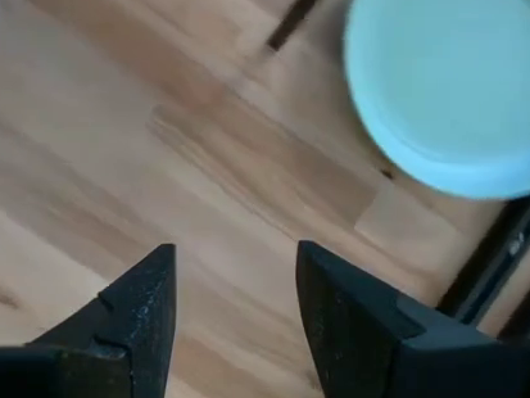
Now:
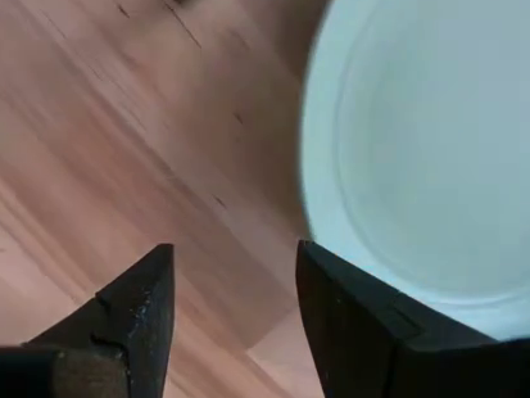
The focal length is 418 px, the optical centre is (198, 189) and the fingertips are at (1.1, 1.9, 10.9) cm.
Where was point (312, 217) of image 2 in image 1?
[379, 143]
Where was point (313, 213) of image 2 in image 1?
[379, 141]
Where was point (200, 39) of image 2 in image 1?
[288, 63]
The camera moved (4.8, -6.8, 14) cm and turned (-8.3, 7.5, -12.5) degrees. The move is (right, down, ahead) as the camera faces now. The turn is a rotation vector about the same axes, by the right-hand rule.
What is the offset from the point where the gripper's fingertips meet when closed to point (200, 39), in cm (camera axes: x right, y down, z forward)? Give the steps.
In image 1: (288, 63)
Lens distortion: small
Corrected for the turn = (288, 63) rotated by (8.3, -7.5, 12.5) degrees = (268, 16)
Shift in x = 268 − 200 = 68 px
Pixels from centre = 268 − 198 = 70 px
Depth = (focal length × move right − pixels from centre × move ahead) / shift = (418 × 4.8 − 70 × 14) / 68 = (2006.4 − 980) / 68 = 1026.4 / 68 = 15.1 cm
Right of the camera = (x − centre x) × depth / focal length = (200 − 198) × 15.1 / 418 = 0.1 cm
Down from the camera = (y − centre y) × depth / focal length = (39 − 189) × 15.1 / 418 = -5.4 cm
Offset = (right, down, depth) − fingertips = (0.1, -5.4, 15.1) − (1.1, 1.9, 10.9) = (-1.0, -7.3, 4.2) cm
Between the fingers? no
